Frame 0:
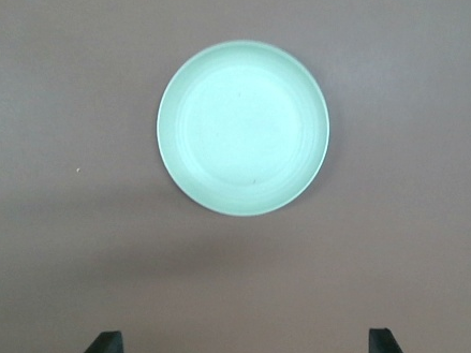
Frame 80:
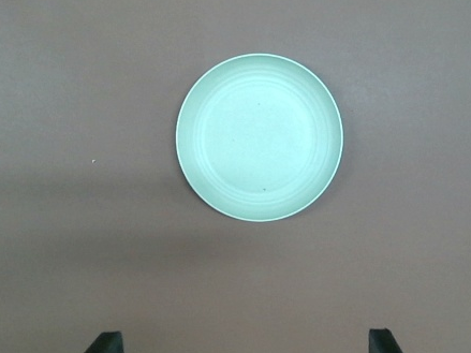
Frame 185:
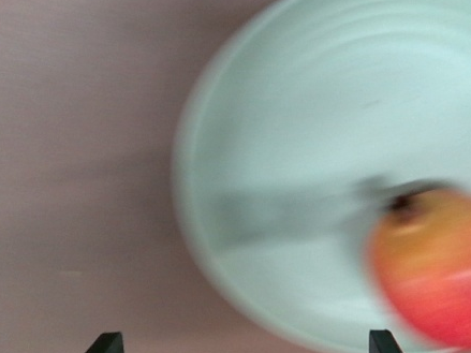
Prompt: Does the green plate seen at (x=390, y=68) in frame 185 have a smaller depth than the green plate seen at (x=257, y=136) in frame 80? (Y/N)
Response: Y

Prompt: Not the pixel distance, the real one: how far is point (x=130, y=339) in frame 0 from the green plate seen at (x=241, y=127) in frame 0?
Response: 0.345 m

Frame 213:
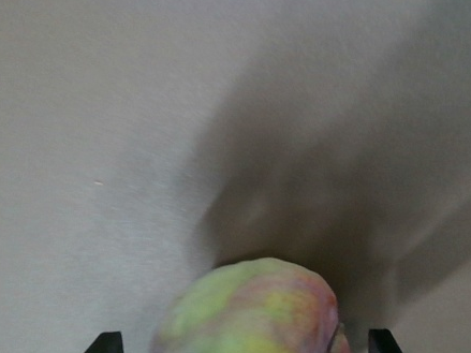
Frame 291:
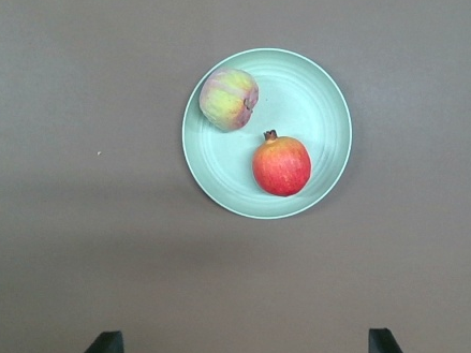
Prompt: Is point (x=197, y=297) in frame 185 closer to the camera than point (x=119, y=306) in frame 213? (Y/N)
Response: N

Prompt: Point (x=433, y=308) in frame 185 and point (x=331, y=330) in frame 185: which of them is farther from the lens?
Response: Point (x=331, y=330) in frame 185

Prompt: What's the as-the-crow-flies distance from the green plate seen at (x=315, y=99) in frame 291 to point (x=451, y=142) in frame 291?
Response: 0.199 m

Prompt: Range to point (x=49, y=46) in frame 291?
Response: 0.585 m

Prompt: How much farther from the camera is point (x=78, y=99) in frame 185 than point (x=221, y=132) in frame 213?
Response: 0.089 m

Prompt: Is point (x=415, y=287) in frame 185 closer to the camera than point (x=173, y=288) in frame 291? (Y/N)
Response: Y

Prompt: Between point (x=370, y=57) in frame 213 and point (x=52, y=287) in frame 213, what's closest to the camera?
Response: Point (x=370, y=57) in frame 213

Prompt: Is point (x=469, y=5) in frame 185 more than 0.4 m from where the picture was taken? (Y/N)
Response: N

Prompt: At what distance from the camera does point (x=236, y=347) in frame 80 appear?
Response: 0.614 m

